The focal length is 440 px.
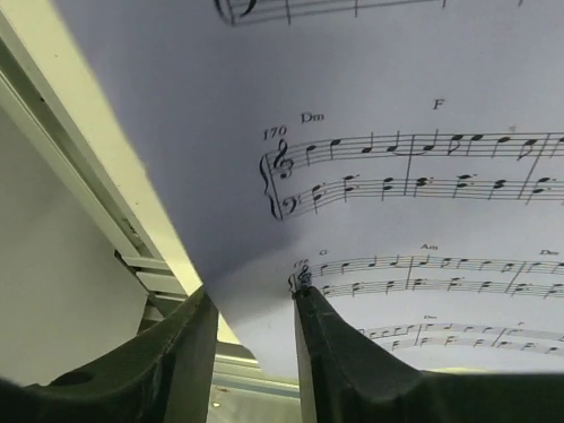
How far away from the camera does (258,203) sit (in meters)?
0.123

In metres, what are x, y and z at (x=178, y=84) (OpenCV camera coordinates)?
(-0.022, -0.027, 0.094)

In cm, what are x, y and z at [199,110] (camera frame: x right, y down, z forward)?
(-1.8, -2.2, 9.9)

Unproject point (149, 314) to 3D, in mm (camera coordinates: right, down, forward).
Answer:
(-87, 68, 286)

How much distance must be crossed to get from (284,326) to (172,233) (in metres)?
0.059

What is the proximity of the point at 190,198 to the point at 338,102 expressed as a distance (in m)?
0.047

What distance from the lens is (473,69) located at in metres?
0.088

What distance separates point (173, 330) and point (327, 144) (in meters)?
0.056

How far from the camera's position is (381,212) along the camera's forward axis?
5.00 inches

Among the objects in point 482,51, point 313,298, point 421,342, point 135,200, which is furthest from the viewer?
point 421,342

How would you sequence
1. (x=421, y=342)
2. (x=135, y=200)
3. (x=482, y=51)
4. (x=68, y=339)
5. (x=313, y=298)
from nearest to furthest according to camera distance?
(x=482, y=51), (x=313, y=298), (x=135, y=200), (x=421, y=342), (x=68, y=339)

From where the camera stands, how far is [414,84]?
9.2 cm

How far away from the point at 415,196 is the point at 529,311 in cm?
8.0

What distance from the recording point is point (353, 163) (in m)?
0.113

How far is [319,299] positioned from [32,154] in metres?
0.129

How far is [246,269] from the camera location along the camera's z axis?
14.2 cm

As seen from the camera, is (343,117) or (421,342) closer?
(343,117)

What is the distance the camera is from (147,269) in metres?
0.236

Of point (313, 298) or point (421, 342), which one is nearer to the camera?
point (313, 298)

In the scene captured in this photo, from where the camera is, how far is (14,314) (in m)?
0.181

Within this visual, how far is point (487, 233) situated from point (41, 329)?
19.0 centimetres

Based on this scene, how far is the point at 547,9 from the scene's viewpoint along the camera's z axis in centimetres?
7.7
